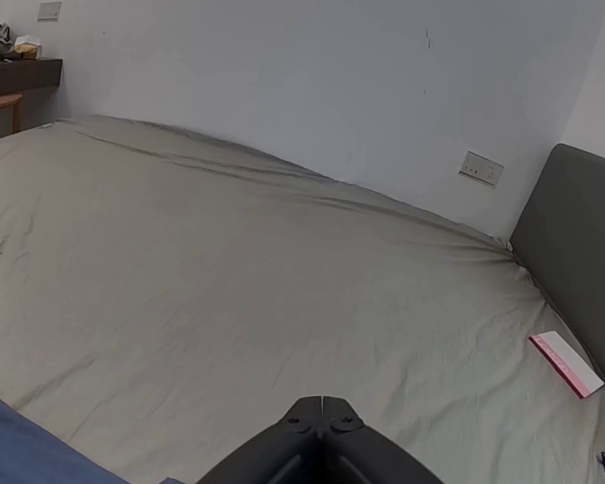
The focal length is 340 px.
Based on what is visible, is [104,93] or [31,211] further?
[104,93]

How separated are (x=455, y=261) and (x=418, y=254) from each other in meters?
0.14

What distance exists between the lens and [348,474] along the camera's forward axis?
0.227 feet

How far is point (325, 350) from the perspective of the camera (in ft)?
1.68

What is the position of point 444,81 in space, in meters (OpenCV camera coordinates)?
(0.530, -0.620, 1.140)

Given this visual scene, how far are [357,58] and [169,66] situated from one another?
0.77 m

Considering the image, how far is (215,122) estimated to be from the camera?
1.34 metres

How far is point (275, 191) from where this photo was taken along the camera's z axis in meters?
1.05

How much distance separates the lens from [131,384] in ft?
1.20

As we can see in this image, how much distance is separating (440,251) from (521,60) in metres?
0.86

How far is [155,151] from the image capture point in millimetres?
1077

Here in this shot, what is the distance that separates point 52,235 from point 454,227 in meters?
1.29

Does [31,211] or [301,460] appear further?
[31,211]

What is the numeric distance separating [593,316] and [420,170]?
842mm

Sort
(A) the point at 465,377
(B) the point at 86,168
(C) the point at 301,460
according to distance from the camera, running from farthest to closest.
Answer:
1. (B) the point at 86,168
2. (A) the point at 465,377
3. (C) the point at 301,460

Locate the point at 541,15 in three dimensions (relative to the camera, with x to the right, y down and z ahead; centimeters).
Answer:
(92.1, -91.7, 93.5)

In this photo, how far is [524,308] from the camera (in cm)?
82.5

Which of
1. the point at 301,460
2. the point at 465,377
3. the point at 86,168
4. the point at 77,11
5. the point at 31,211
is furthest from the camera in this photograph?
the point at 77,11

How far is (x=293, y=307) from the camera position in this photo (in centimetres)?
58.7

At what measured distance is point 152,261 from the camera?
0.59 m

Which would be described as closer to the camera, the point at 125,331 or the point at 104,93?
the point at 125,331

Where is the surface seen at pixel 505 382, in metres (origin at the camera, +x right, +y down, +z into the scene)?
(0.381, 0.264, 0.534)

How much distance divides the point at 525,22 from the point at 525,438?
140.5 centimetres
